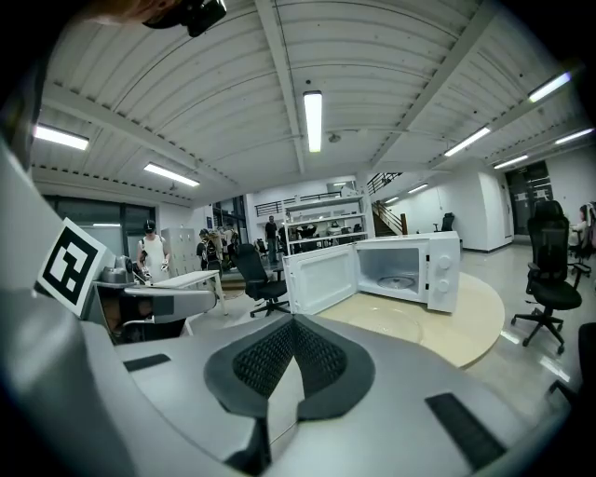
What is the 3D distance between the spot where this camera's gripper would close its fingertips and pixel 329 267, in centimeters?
50.2

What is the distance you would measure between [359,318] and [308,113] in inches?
79.24

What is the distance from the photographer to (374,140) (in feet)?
7.53

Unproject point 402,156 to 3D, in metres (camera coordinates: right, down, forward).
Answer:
(2.818, -2.278, 2.794)

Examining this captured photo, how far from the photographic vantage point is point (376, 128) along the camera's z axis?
1.84 meters

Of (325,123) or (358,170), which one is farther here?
(358,170)

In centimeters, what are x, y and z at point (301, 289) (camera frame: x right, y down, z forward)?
(2.4, 16.5, 50.2)

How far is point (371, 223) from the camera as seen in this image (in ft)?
10.56

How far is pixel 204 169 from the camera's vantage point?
2.46 metres

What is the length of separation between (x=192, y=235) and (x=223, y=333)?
4748mm

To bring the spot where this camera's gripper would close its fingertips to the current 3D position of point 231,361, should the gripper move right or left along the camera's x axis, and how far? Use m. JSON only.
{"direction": "left", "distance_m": 0.021}

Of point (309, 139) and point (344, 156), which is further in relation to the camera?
point (344, 156)

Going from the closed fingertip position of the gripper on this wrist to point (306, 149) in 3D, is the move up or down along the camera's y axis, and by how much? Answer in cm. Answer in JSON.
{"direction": "up", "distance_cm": 199.1}

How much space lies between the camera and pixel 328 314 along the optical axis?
1.721 feet

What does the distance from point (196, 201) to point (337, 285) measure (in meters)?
5.09

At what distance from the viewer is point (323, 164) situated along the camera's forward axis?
128.26 inches

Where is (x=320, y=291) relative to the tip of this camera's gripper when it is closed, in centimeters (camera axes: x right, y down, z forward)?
(11.4, 14.0, 45.0)

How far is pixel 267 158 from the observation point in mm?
2778

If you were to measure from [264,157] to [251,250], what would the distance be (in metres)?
2.05

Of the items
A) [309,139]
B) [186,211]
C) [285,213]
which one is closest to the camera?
[309,139]

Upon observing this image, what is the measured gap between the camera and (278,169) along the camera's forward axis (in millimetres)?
3304

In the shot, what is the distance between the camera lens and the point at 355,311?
1.663 feet

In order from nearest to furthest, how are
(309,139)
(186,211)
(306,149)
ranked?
(309,139), (306,149), (186,211)

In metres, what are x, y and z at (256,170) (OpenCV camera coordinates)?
(-0.942, -1.833, 3.181)

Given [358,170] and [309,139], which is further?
[358,170]

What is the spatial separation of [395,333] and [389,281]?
1.136 ft

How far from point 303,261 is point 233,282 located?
338.0 cm
